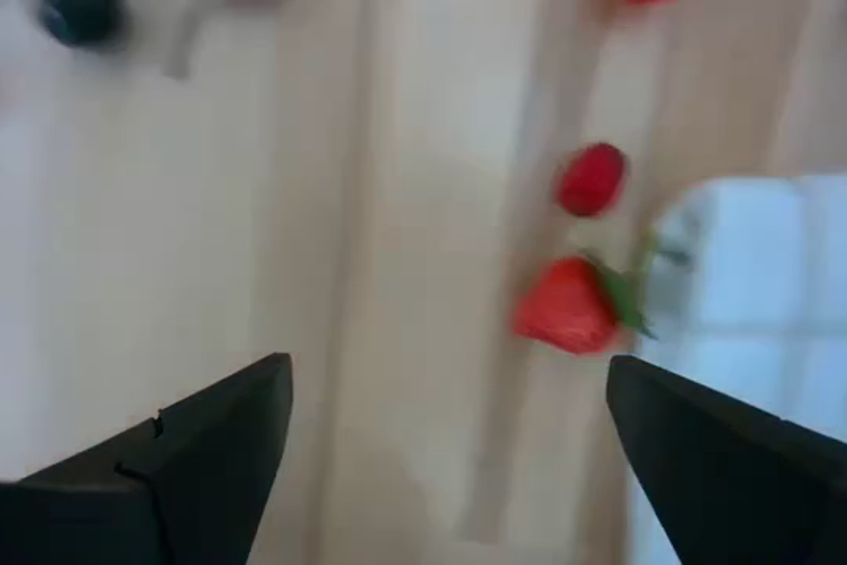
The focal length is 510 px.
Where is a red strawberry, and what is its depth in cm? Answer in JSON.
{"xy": [563, 316], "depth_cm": 16.7}
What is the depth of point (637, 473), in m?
0.10
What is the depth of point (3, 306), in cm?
18.5
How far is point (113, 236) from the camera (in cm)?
18.0
